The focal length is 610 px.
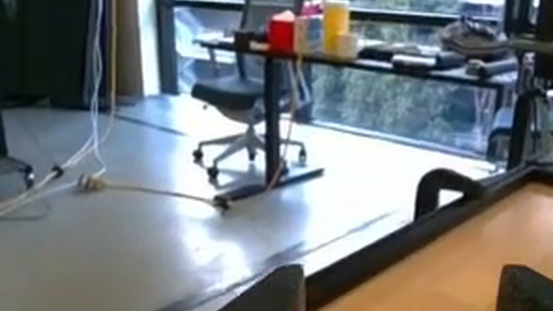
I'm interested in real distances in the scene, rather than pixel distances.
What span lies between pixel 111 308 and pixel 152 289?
16.6cm

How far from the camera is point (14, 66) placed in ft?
14.028

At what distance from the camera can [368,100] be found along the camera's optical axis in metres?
3.813

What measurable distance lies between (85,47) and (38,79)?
0.391m

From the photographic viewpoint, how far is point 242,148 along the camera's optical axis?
3.636m

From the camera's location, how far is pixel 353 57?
2.274m

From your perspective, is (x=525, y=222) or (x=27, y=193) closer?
(x=525, y=222)

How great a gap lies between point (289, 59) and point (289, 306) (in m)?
2.398

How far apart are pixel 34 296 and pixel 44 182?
3.835 feet

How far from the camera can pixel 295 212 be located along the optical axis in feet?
9.259

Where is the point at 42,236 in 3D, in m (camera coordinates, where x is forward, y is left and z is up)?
(2.595, 0.948, -0.338)

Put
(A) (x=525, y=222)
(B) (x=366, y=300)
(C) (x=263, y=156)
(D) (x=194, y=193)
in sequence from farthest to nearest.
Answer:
1. (C) (x=263, y=156)
2. (D) (x=194, y=193)
3. (A) (x=525, y=222)
4. (B) (x=366, y=300)

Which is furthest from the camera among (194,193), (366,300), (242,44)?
(194,193)

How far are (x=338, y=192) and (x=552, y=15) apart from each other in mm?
2079

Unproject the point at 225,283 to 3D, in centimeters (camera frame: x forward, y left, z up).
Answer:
(218.6, 17.5, -46.1)

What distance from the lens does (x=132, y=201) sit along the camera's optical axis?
2959 millimetres

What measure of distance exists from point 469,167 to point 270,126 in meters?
1.166

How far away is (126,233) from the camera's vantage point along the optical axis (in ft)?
8.619

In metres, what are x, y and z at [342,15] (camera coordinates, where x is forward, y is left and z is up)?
(2.320, -0.255, 0.527)

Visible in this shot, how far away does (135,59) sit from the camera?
4.613 metres

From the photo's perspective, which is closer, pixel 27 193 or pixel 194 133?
pixel 27 193

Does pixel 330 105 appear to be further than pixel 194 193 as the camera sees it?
Yes

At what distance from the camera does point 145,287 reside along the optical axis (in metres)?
2.182
